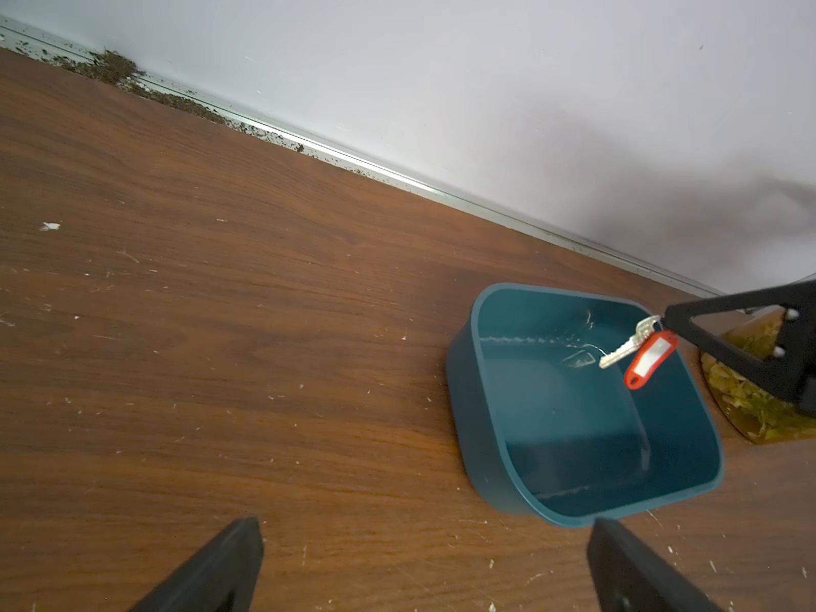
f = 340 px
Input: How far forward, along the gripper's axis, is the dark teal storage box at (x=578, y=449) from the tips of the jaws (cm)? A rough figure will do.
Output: 17 centimeters forward.
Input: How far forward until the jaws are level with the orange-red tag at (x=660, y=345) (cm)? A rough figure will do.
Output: Something like 15 centimeters.
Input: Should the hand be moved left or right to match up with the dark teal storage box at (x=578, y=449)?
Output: Right, judging by the image.
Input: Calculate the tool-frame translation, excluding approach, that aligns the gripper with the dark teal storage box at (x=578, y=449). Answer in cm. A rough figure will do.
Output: Shift 15 centimeters to the right and 14 centimeters down.
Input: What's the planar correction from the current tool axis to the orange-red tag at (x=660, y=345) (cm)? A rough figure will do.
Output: The in-plane displacement from the gripper axis to the orange-red tag at (x=660, y=345) amounts to 18 centimeters to the right and 3 centimeters down.
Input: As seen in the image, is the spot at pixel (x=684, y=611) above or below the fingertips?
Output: The spot at pixel (x=684, y=611) appears below the fingertips in the image.
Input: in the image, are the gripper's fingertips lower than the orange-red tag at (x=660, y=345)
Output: Yes.
